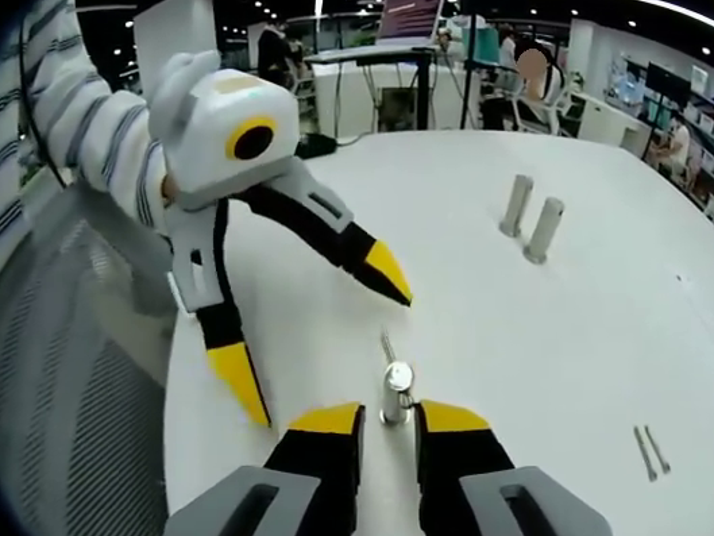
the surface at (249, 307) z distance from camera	226 millimetres
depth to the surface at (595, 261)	234 millimetres
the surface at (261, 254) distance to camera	273 millimetres
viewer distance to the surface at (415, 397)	163 millimetres
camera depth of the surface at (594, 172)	408 millimetres
